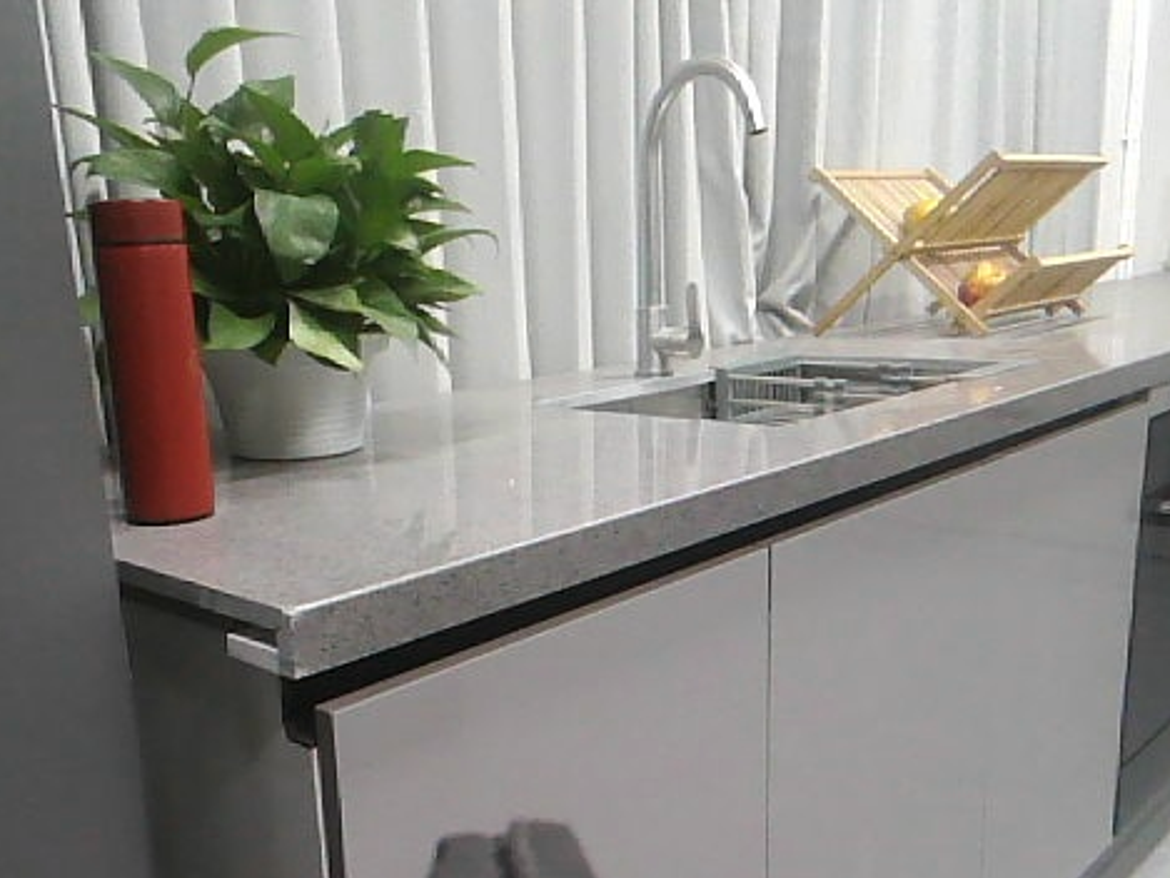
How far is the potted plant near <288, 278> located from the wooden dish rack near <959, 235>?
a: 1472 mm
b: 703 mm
a
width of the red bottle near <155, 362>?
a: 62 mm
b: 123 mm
a
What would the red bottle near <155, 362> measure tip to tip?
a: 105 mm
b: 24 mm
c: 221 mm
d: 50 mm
c
